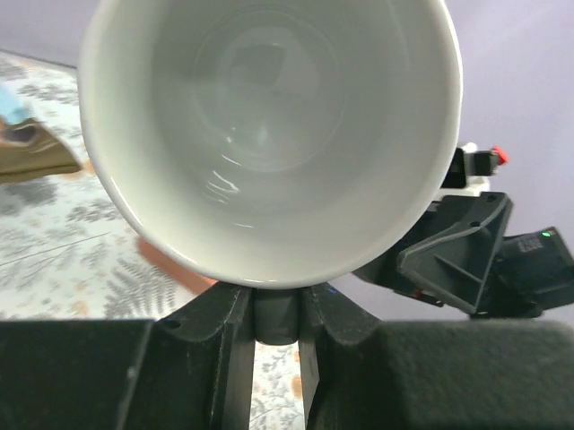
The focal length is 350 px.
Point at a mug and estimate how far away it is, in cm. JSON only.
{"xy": [272, 139], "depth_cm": 13.8}
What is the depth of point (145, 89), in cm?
10.6
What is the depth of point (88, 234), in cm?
47.6
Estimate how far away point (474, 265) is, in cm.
27.2
